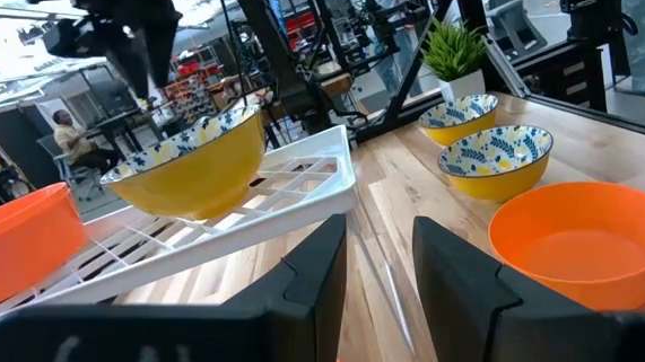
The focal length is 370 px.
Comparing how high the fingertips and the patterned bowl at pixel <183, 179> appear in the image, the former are lower.
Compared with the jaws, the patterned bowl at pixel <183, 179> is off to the left.
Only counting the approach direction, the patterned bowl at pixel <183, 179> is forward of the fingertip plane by 4.8 inches.
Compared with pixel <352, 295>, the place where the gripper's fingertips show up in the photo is higher.
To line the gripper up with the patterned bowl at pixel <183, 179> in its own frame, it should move 4.7 inches to the left and 1.2 inches down.
